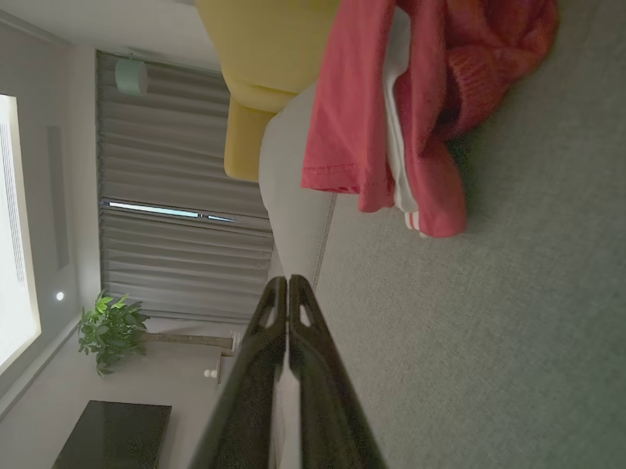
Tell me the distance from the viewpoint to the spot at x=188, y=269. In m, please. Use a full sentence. The camera is separated from the spot at x=188, y=269 by 3.884 m.
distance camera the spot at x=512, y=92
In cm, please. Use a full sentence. Seen from the camera, the spot at x=512, y=92 lies at a depth of 16.3 cm.
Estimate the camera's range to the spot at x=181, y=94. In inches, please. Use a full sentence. The spot at x=181, y=94 appears at a camera distance of 131.0 in.
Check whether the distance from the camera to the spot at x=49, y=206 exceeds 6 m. No
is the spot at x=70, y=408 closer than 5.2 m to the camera Yes
